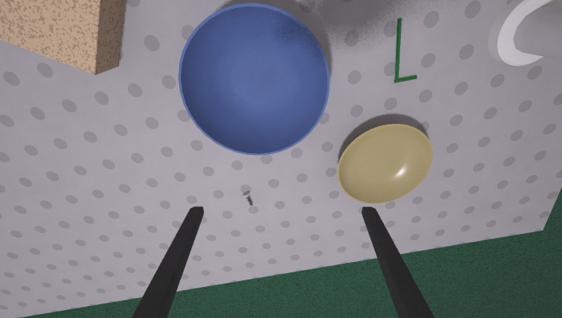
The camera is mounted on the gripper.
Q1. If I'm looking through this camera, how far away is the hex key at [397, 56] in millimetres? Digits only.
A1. 357

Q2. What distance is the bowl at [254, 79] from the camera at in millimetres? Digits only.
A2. 368

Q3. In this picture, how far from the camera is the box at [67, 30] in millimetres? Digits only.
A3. 283

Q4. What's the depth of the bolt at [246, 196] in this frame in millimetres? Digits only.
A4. 468

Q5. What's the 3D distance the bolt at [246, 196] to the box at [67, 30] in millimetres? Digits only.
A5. 332

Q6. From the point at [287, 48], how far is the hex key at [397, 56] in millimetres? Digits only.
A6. 157

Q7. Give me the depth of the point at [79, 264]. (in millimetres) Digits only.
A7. 564

